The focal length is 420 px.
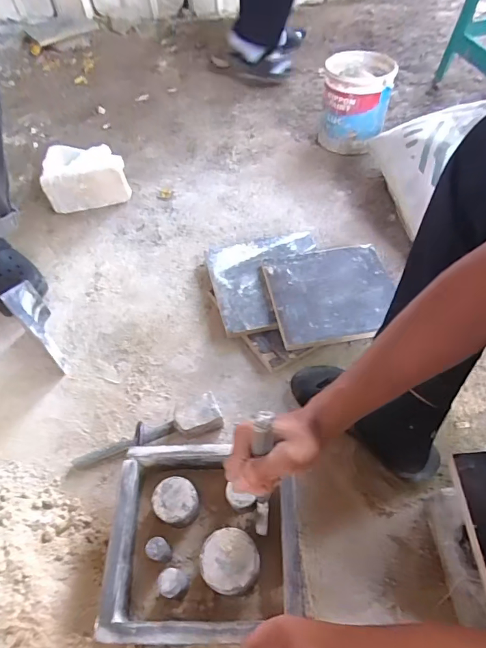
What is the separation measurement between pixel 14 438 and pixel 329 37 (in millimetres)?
1699

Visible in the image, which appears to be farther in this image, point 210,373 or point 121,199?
point 121,199

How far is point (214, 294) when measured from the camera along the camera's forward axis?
890 millimetres

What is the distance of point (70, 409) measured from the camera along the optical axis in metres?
0.766

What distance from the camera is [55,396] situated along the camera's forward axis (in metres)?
0.781

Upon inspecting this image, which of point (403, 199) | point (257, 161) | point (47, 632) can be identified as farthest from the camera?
point (257, 161)

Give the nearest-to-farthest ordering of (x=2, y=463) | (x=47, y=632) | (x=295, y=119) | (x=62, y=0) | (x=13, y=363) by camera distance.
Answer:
(x=47, y=632)
(x=2, y=463)
(x=13, y=363)
(x=295, y=119)
(x=62, y=0)

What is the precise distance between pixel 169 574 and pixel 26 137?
52.78 inches

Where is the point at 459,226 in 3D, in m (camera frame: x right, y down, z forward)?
(0.245, -0.108, 0.487)

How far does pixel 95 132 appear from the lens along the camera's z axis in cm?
134.5

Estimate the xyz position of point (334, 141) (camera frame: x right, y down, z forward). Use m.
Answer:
(0.252, -0.496, 1.202)

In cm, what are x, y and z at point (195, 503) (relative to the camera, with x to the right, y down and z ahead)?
(-6.5, 24.4, 54.8)

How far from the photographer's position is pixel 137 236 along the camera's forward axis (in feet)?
3.403

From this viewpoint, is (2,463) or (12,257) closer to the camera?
(2,463)

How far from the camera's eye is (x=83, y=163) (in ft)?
3.539

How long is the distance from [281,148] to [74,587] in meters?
1.159

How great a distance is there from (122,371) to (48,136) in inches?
35.47

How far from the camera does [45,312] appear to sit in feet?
2.781

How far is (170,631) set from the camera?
0.457 m

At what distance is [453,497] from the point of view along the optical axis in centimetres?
53.3

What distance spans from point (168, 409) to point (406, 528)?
0.438 meters

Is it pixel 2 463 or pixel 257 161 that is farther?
pixel 257 161

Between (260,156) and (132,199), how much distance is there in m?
0.385
